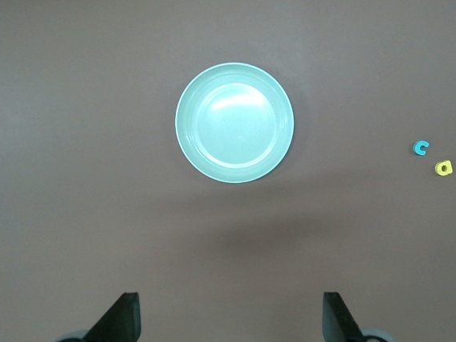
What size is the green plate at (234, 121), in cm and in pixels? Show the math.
Real size ~ 19.9 cm
Edge pixels: (234, 63), (234, 182)
Apparent size = 182 - 63 = 119 px
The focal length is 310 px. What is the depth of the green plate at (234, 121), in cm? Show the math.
Depth = focal length * real size / apparent size = 310 * 19.9 / 119 = 51.8 cm
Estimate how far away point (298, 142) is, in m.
0.55
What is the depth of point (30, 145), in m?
0.56
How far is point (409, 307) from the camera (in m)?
0.59
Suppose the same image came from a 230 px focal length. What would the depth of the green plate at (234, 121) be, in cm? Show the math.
Depth = focal length * real size / apparent size = 230 * 19.9 / 119 = 38.5 cm
